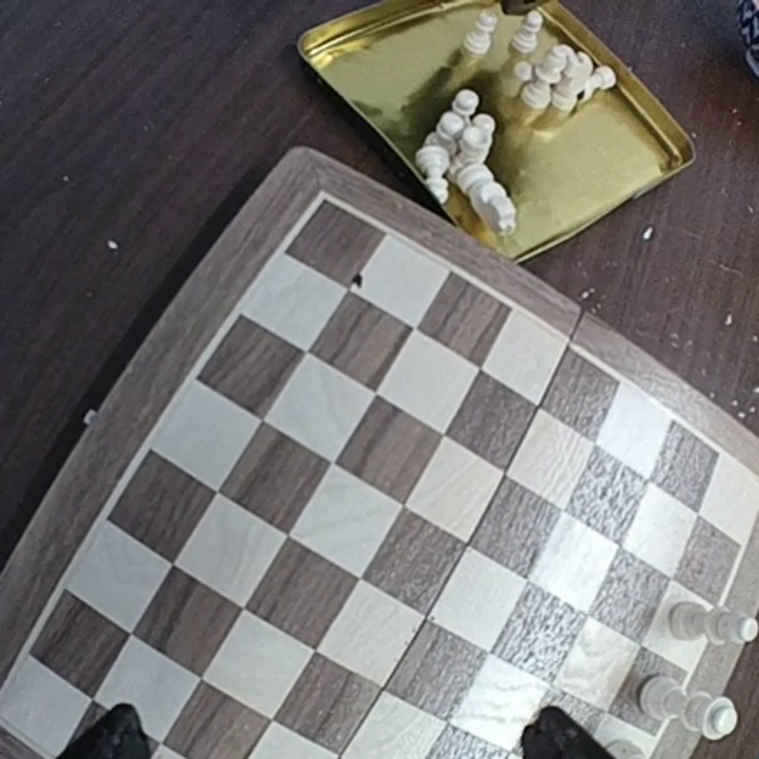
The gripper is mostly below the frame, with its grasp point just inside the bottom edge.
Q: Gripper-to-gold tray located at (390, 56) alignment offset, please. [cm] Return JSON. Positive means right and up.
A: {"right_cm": 3.0, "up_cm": 16.5}
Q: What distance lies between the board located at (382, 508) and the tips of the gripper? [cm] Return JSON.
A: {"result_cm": 12.2}
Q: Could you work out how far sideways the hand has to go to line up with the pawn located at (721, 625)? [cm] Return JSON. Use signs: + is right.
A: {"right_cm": 14.3}
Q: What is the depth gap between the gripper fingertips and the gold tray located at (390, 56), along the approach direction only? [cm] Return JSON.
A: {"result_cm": 28.4}
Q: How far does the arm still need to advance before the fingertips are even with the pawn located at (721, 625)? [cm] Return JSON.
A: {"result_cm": 7.2}
